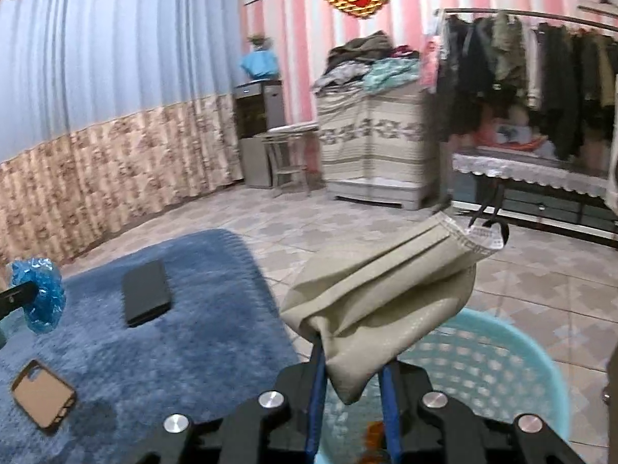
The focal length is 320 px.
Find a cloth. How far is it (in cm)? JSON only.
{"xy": [371, 299], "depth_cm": 11.0}
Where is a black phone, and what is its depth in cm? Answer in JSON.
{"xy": [146, 294], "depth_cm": 39.1}
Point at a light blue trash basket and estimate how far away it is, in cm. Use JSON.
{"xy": [476, 357], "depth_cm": 34.6}
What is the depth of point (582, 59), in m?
1.075
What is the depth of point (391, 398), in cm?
8.2
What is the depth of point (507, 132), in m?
1.881
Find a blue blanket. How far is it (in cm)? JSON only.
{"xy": [220, 345], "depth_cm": 32.3}
